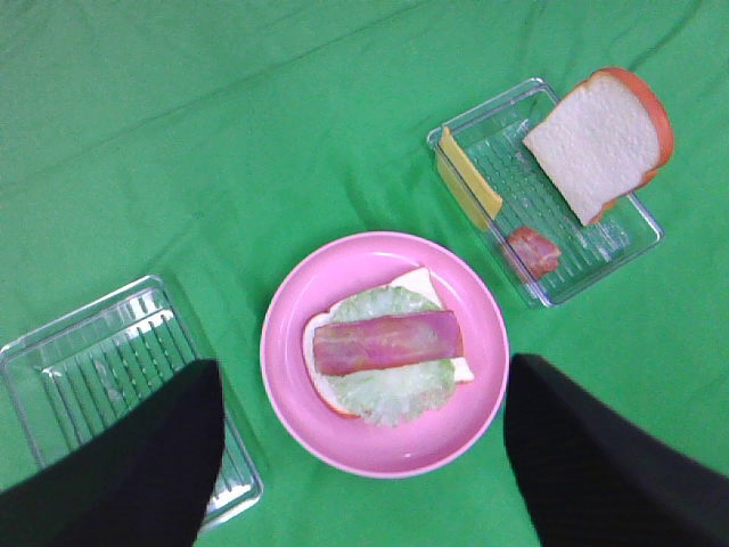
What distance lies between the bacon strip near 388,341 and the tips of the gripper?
35.8 cm

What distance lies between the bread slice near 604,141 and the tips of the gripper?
44.2 cm

